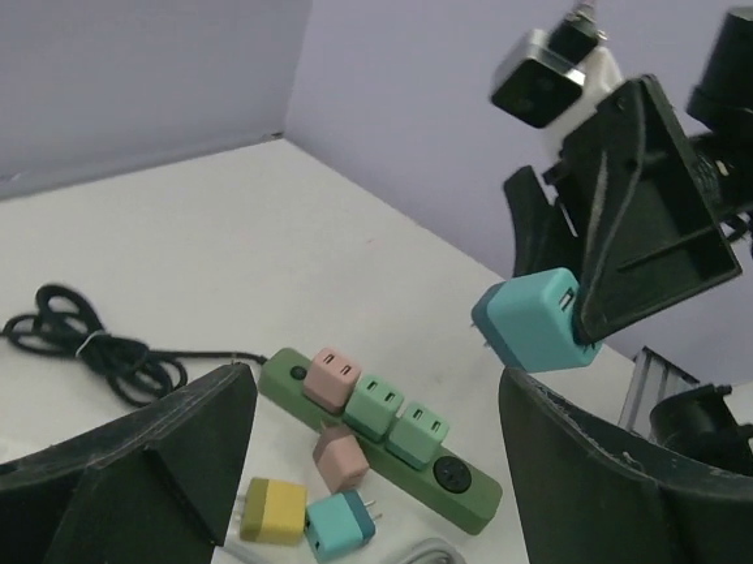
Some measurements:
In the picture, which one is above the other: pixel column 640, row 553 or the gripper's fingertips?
The gripper's fingertips
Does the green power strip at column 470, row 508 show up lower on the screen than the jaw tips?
Yes
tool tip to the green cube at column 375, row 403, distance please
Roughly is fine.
Approx. 0.28 meters
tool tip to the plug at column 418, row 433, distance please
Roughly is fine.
Approx. 0.28 meters
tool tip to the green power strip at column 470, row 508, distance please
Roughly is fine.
Approx. 0.33 meters
